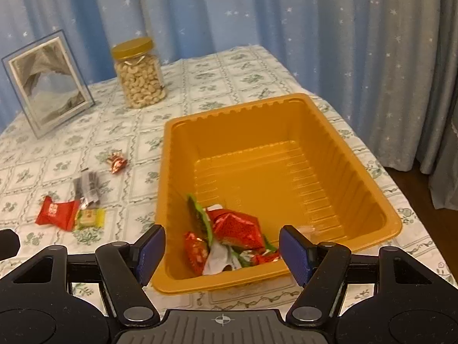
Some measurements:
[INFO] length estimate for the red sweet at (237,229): 0.051 m
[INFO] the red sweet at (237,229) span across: 0.034 m
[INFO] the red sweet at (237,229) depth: 0.272 m
